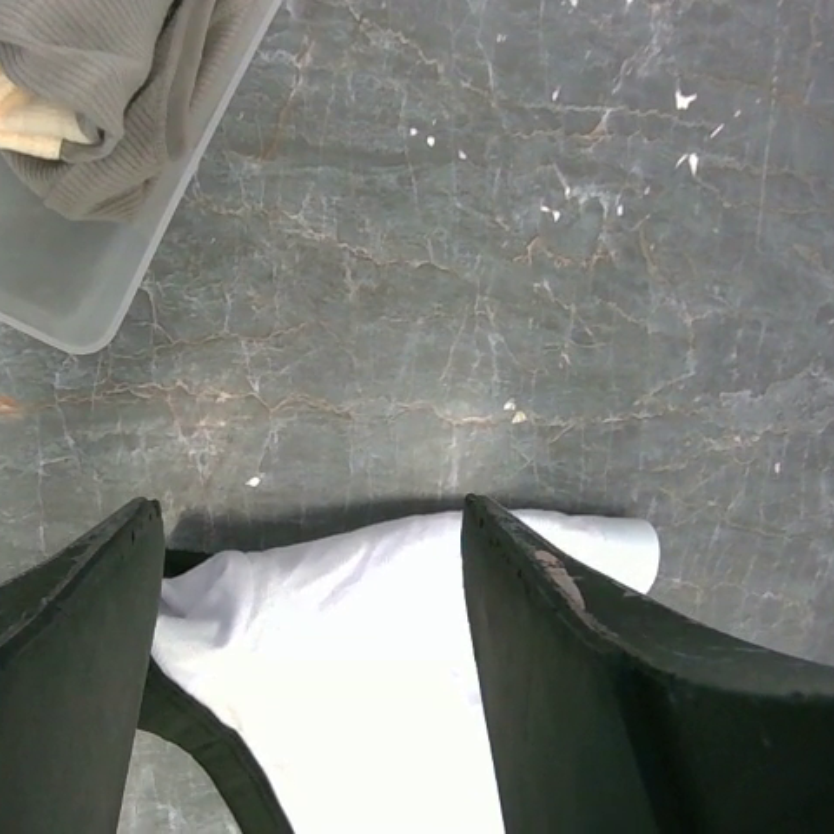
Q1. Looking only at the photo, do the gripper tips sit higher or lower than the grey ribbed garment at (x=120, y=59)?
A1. lower

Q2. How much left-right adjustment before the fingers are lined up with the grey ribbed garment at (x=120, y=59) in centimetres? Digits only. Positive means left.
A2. 4.1

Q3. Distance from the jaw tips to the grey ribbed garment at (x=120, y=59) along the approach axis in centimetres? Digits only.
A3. 8.7

